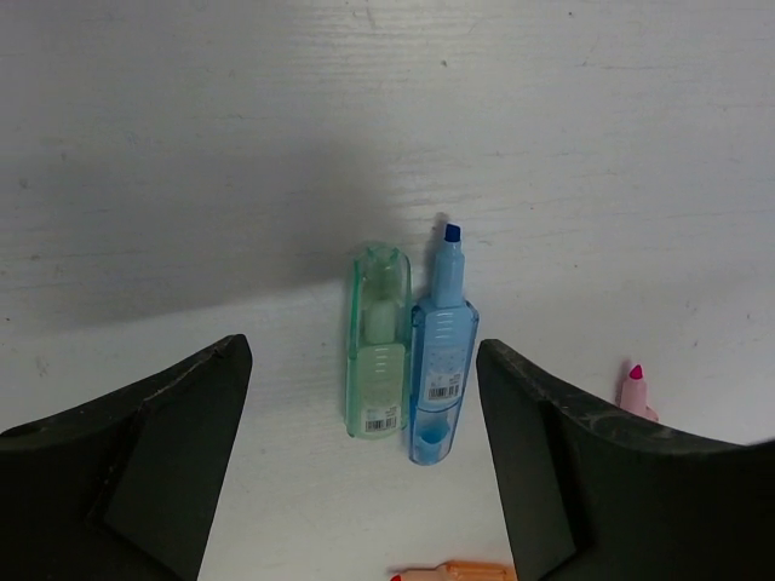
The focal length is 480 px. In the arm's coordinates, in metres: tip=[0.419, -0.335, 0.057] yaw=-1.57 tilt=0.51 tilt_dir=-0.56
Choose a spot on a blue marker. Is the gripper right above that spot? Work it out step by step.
Blue marker: at (445, 321)
Going straight down, the gripper lands at: (339, 300)
Error right in the image ≈ 0.038 m
Error up in the image ≈ -0.009 m
Image right, in the arm's axes = (cos(yaw), sin(yaw)) = (cos(-1.57), sin(-1.57)) = (0.001, -1.000)
Image up, in the arm's axes = (-sin(yaw), cos(yaw)) = (1.000, 0.001)
Move = error right × image right + error up × image up = 0.038 × (0.001, -1.000) + (-0.009) × (1.000, 0.001) = (-0.009, -0.038) m
New position = tip + move = (0.419, -0.335) + (-0.009, -0.038) = (0.410, -0.373) m
Length of the move = √((-0.009)² + (-0.038)²) = 0.039 m
Lined up (within 0.02 m)? 0.039 ≥ 0.02, so no
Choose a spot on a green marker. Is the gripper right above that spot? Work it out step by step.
Green marker: at (380, 315)
Going straight down, the gripper lands at: (339, 300)
Error right in the image ≈ 0.014 m
Error up in the image ≈ -0.004 m
Image right, in the arm's axes = (cos(yaw), sin(yaw)) = (cos(-1.57), sin(-1.57)) = (0.001, -1.000)
Image up, in the arm's axes = (-sin(yaw), cos(yaw)) = (1.000, 0.001)
Move = error right × image right + error up × image up = 0.014 × (0.001, -1.000) + (-0.004) × (1.000, 0.001) = (-0.004, -0.014) m
New position = tip + move = (0.419, -0.335) + (-0.004, -0.014) = (0.415, -0.349) m
Length of the move = √((-0.004)² + (-0.014)²) = 0.015 m
Lined up (within 0.02 m)? 0.015 < 0.02, so yes
